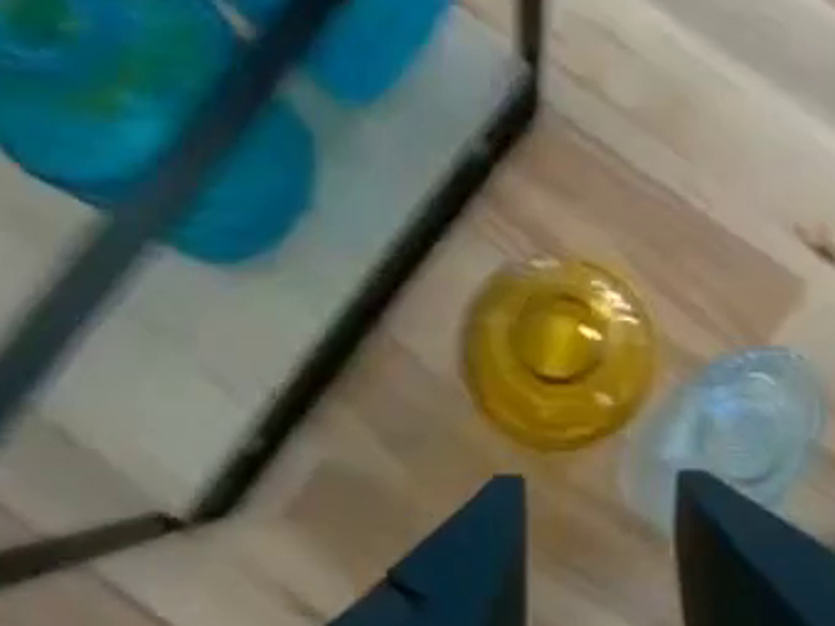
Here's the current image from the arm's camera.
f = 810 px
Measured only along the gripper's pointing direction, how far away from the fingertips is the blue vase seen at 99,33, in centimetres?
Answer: 10.0 cm
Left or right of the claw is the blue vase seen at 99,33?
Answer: left
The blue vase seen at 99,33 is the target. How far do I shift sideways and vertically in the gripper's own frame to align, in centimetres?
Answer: left 10.8 cm; up 6.4 cm
